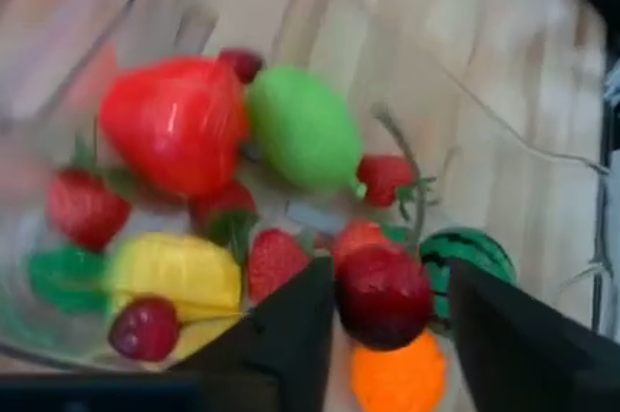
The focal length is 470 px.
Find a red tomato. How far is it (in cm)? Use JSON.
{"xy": [175, 126], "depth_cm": 17.8}
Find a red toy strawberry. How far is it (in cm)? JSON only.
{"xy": [385, 169], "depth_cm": 26.0}
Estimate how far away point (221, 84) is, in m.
0.190
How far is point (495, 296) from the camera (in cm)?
8.4
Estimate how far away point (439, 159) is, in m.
0.328
